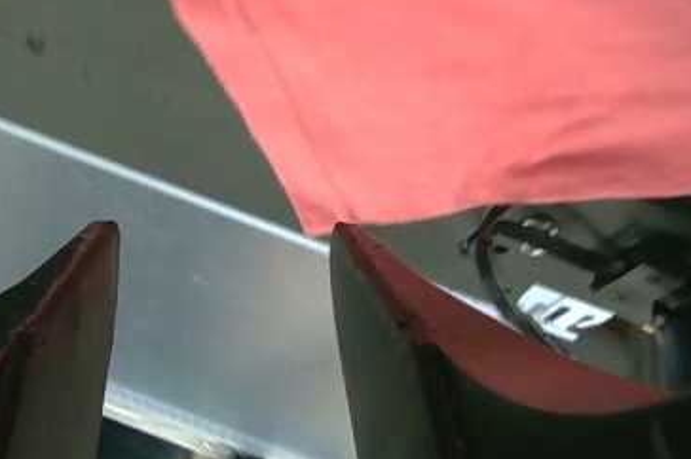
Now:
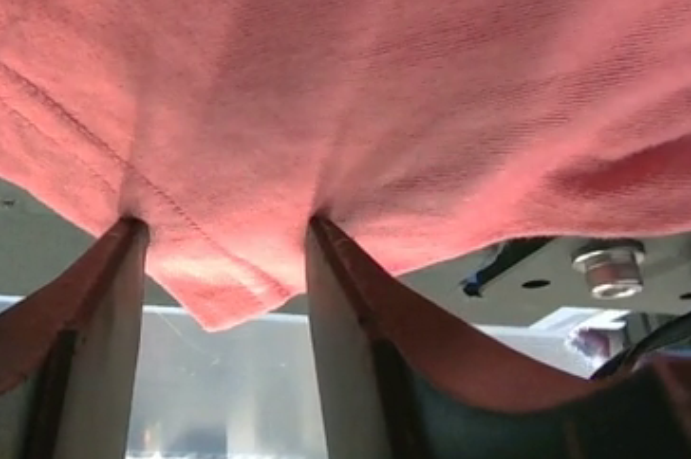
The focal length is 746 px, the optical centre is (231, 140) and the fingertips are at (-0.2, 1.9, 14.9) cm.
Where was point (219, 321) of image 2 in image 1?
[308, 233]
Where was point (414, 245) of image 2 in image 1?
[427, 199]
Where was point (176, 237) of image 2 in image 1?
[303, 162]
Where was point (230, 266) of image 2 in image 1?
[328, 190]
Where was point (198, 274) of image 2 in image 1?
[308, 191]
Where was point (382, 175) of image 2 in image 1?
[416, 146]
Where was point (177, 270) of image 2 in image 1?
[298, 184]
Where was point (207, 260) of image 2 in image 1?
[316, 182]
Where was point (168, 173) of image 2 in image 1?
[311, 119]
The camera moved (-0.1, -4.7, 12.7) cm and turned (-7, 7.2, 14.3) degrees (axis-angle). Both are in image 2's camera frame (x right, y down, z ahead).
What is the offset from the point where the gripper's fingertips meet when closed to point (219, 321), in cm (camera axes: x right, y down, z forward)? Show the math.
Same point in image 1: (308, 233)
Lens distortion: small
With the camera's turn undone = (308, 233) rotated by (7, -7.2, -14.3) degrees = (224, 132)
Shift in y = 132 - 321 = -189 px
Pixels from centre = 132 - 140 = -8 px
Depth = (focal length * move down - pixels from centre * move ahead) / shift = (746 * (-4.7) - (-8) * 12.7) / (-189) = (-3506.2 - (-101.6)) / (-189) = -3404.6 / (-189) = 18.0 cm
Right of the camera = (x - centre x) * depth / focal length = (219 - 231) * 18.0 / 746 = -0.3 cm
Down from the camera = (y - centre y) * depth / focal length = (321 - 140) * 18.0 / 746 = 4.4 cm
Offset = (right, down, depth) - fingertips = (-0.3, 4.4, 18.0) - (-0.2, 1.9, 14.9) = (-0.1, 2.5, 3.1) cm
Would the fingertips close on that exact spot? no
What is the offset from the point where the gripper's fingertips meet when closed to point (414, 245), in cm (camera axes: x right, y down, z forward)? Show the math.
Same point in image 1: (427, 199)
Lens distortion: small
With the camera's turn undone = (427, 199) rotated by (7, -7.2, -14.3) degrees = (328, 71)
Shift in y = 71 - 245 = -174 px
Pixels from centre = 71 - 140 = -69 px
Depth = (focal length * move down - pixels from centre * move ahead) / shift = (746 * (-4.7) - (-69) * 12.7) / (-174) = (-3506.2 - (-876.3)) / (-174) = -2629.9 / (-174) = 15.1 cm
Right of the camera = (x - centre x) * depth / focal length = (414 - 231) * 15.1 / 746 = 3.7 cm
Down from the camera = (y - centre y) * depth / focal length = (245 - 140) * 15.1 / 746 = 2.1 cm
Offset = (right, down, depth) - fingertips = (3.7, 2.1, 15.1) - (-0.2, 1.9, 14.9) = (3.9, 0.2, 0.2) cm
Would the fingertips close on that exact spot? maybe
